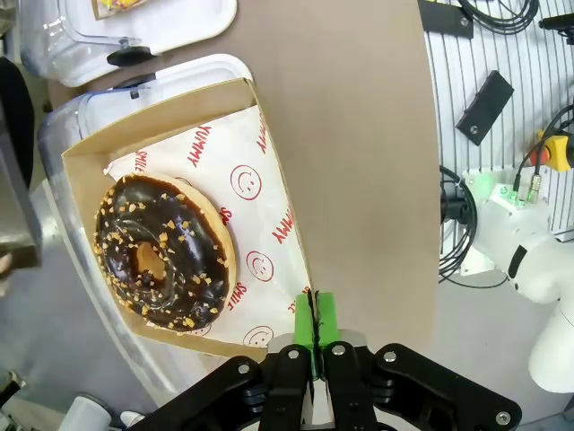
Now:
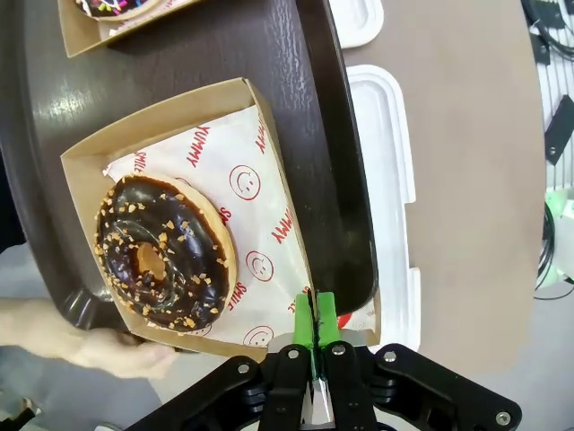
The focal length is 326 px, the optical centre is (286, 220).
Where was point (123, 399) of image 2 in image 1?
[99, 368]
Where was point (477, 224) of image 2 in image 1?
[352, 203]
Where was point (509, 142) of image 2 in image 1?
[387, 119]
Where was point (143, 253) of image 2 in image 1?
moved
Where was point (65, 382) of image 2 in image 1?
[46, 353]
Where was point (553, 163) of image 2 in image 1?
[477, 144]
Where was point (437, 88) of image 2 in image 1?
[297, 69]
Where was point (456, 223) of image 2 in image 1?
[328, 202]
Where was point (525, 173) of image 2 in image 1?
[410, 152]
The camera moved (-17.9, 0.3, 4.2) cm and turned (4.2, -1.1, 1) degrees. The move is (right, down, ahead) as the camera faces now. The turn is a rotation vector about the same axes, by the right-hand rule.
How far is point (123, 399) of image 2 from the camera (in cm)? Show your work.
Same point in image 1: (99, 368)
Lens distortion: too large to triangulate
Depth ~ 193.0 cm
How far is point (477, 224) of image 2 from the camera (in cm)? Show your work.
Same point in image 1: (352, 203)
Lens distortion: too large to triangulate
Depth ~ 42.9 cm
